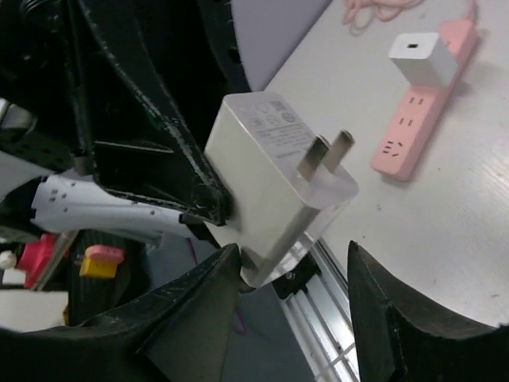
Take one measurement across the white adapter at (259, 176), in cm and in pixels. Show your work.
True size ≈ 5.5 cm
Opposite edges: (210, 135), (323, 230)
Size in pixels = sqrt((323 - 210)^2 + (230 - 135)^2) = 148 px
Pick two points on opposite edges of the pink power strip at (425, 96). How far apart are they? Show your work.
True size ≈ 4.5 cm
Opposite edges: (409, 88), (443, 106)
Size in pixels = sqrt((443 - 409)^2 + (106 - 88)^2) = 38 px
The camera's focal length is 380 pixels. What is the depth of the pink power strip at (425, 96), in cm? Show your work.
Depth = focal length * true size / size in pixels = 380 * 4.5 / 38 = 45.0 cm
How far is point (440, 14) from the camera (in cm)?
49.7
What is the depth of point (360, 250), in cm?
13.2
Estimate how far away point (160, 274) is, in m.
0.751
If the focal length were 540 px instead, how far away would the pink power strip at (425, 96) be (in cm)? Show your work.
Depth = focal length * true size / size in pixels = 540 * 4.5 / 38 = 63.9 cm
